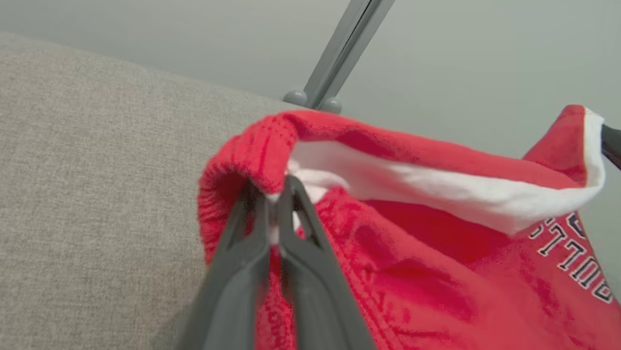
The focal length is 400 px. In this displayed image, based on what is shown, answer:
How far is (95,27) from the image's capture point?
1.687 ft

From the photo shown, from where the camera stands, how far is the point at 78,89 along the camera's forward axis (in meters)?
0.24

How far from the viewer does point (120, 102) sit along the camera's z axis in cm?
24.8

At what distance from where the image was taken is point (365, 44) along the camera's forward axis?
0.64 m

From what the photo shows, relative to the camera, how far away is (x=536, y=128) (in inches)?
33.63

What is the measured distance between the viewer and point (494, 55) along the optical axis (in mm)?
711

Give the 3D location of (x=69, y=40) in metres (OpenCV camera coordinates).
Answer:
(-0.331, -0.185, 0.514)

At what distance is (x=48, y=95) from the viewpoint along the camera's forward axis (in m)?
0.22

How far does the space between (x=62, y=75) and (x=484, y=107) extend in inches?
29.21

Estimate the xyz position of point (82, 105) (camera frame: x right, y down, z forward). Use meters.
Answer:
(-0.136, -0.042, 0.227)

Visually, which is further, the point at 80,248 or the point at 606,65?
the point at 606,65

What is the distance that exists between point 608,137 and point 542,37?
1.698 ft

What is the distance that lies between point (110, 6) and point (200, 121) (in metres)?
0.35

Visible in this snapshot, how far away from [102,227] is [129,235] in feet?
0.04

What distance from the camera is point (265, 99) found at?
0.34 m

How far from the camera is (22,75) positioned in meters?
0.22

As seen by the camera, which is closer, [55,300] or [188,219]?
[55,300]

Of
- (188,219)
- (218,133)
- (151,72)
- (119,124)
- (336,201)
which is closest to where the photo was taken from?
(336,201)

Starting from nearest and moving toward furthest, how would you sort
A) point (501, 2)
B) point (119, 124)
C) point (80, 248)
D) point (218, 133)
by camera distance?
point (80, 248) → point (119, 124) → point (218, 133) → point (501, 2)

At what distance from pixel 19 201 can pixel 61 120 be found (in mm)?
65

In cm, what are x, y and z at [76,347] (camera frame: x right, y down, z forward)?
(-8.1, 6.0, 13.4)

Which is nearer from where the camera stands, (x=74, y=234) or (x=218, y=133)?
(x=74, y=234)

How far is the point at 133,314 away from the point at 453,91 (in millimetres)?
714
